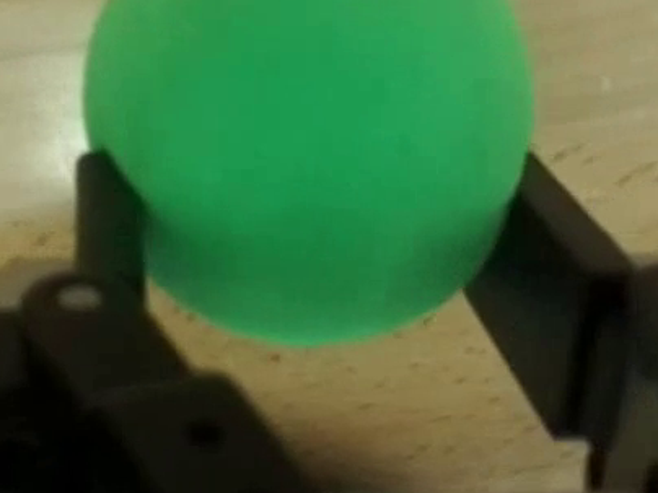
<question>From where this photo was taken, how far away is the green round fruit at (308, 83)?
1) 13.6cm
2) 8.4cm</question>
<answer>1</answer>
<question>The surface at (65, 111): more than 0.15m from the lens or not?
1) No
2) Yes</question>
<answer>2</answer>
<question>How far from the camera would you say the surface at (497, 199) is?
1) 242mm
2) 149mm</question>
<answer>2</answer>
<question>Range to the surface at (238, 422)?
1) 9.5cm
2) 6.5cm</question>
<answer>1</answer>
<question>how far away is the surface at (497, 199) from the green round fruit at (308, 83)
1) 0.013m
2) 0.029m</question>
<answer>2</answer>
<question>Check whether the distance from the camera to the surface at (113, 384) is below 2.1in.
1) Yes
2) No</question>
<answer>2</answer>
